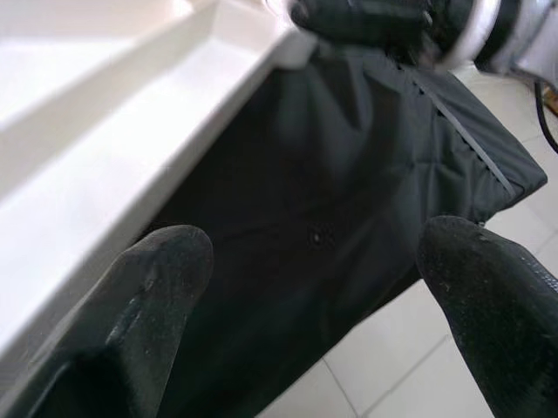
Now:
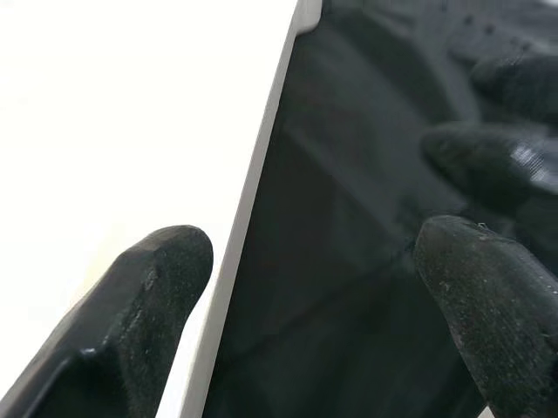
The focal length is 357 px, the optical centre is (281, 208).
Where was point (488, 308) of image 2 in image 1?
on the gripper
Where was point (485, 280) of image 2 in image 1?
on the gripper
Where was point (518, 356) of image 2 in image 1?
on the gripper
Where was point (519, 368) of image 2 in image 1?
on the gripper
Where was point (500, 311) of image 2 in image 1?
on the gripper
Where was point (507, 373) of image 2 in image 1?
on the gripper
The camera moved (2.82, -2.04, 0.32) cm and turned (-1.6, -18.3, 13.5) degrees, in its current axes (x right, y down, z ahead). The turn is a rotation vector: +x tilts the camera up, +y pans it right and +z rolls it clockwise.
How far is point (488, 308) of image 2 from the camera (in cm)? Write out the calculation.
Match in image 1: it moves with the camera, so can't triangulate
Depth: about 7.0 cm
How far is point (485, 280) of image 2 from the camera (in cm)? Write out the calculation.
Match in image 1: it moves with the camera, so can't triangulate
Depth: about 7.1 cm
